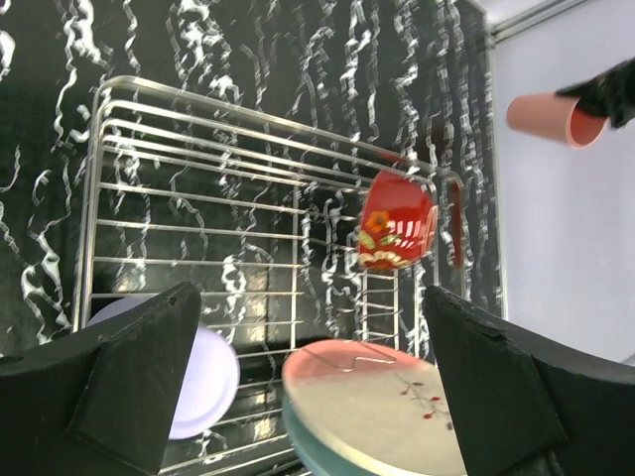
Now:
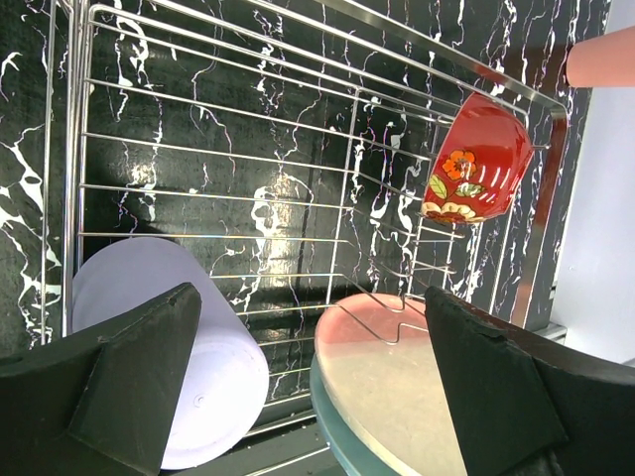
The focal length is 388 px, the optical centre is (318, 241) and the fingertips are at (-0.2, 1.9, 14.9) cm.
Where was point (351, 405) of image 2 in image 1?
[322, 421]
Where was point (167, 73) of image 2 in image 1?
[152, 177]
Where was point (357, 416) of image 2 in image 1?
[328, 428]
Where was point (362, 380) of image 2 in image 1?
[329, 403]
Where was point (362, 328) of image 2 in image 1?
[325, 365]
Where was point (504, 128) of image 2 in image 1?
[409, 193]
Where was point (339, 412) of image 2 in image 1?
[311, 431]
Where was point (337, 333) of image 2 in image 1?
[303, 369]
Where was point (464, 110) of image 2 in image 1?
[377, 183]
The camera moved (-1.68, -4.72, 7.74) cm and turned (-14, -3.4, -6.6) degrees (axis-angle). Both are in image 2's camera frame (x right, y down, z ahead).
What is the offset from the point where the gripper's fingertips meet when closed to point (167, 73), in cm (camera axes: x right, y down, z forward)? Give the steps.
In image 1: (152, 177)
Lens distortion: small, but the parallax is too slight for a reliable depth
Depth ~ 26.1 cm
Right of the camera ~ -10.3 cm
Down from the camera ~ -11.4 cm
From the fingertips = (right, down, depth) - fingertips = (-10.3, -11.4, 26.1) - (-0.2, 1.9, 14.9) = (-10.1, -13.3, 11.2) cm
If I closed now, would that point be between the fingertips? no
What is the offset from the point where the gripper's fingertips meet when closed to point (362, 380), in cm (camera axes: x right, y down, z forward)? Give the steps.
In image 1: (329, 403)
Lens distortion: small
With the camera's turn undone = (329, 403) rotated by (14, 3.4, 6.6) degrees = (338, 302)
Shift in y = 302 - 380 = -78 px
Pixels from centre = 302 - 241 = 61 px
Depth = (focal length * move down - pixels from centre * move ahead) / shift = (388 * (-4.72) - 61 * 7.74) / (-78) = (-1831.36 - 472.14) / (-78) = -2303.5 / (-78) = 29.5 cm
Right of the camera = (x - centre x) * depth / focal length = (362 - 318) * 29.5 / 388 = 3.3 cm
Down from the camera = (y - centre y) * depth / focal length = (380 - 241) * 29.5 / 388 = 10.6 cm
From the fingertips = (right, down, depth) - fingertips = (3.3, 10.6, 29.5) - (-0.2, 1.9, 14.9) = (3.5, 8.7, 14.6) cm
If I closed now, would that point be between the fingertips? no
